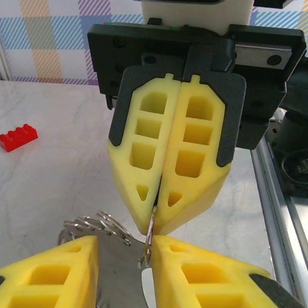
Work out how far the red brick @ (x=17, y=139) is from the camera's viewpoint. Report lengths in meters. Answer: approx. 0.460 meters
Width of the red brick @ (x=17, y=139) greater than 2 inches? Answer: no
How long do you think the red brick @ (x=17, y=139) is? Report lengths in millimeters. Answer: approx. 67 millimeters
